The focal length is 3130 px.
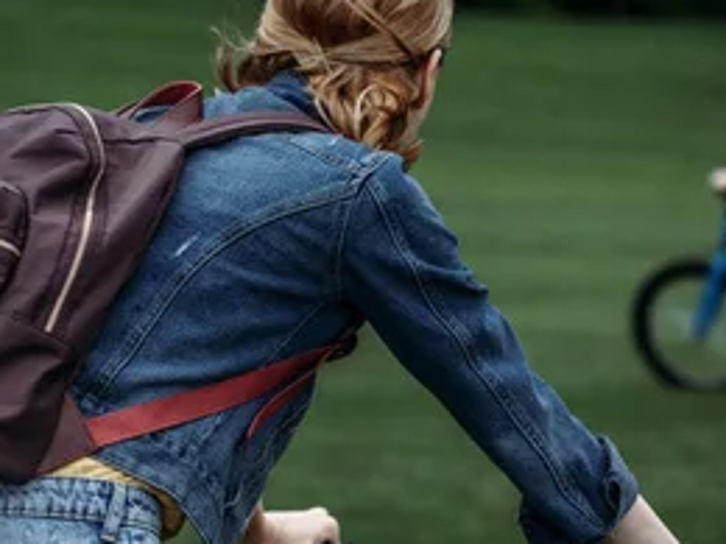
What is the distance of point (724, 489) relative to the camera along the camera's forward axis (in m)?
11.8

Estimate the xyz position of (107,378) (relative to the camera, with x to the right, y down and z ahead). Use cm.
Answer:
(-25, 10, 305)

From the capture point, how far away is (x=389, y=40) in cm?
318

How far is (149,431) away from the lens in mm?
3045

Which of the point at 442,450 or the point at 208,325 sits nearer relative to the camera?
the point at 208,325

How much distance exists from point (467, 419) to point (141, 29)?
38843 millimetres

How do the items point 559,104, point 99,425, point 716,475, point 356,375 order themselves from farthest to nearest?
1. point 559,104
2. point 356,375
3. point 716,475
4. point 99,425

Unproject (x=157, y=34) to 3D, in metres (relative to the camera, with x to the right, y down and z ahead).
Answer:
(-2.72, -3.15, 41.37)

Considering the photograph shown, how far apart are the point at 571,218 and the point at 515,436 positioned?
70.8 feet

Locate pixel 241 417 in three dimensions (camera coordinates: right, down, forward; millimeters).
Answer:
(-121, 145, 3118)

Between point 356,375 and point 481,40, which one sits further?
point 481,40

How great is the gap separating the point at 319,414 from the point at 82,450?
1099 centimetres

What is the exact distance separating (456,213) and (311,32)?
70.7 ft

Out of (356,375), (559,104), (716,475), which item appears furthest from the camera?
(559,104)

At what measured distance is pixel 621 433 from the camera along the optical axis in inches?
526

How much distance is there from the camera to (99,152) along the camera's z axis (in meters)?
3.08

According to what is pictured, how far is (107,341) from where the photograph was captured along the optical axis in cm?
306

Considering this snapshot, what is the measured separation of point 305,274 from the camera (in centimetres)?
309

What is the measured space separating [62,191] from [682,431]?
10.6 meters

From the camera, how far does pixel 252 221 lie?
3079 millimetres

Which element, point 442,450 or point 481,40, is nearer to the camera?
point 442,450

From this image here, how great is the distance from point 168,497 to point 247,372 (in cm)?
16

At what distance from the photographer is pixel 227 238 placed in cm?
308
